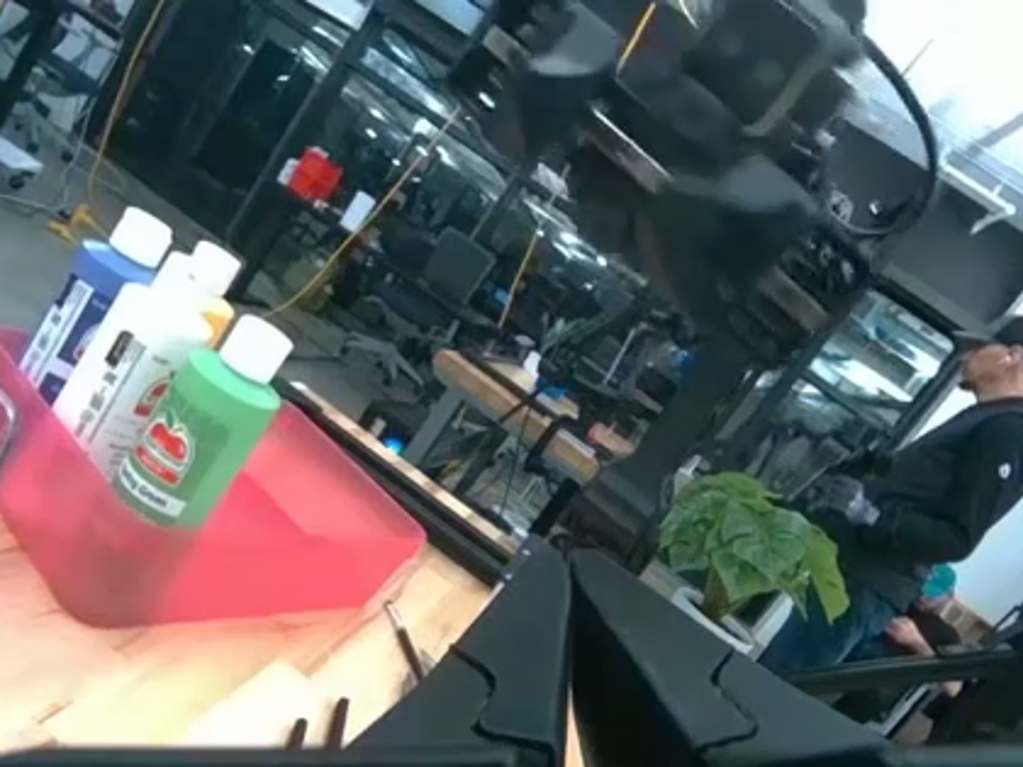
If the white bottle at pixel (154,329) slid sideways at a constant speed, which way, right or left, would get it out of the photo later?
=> Right
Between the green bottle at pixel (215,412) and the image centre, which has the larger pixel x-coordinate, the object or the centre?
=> The centre
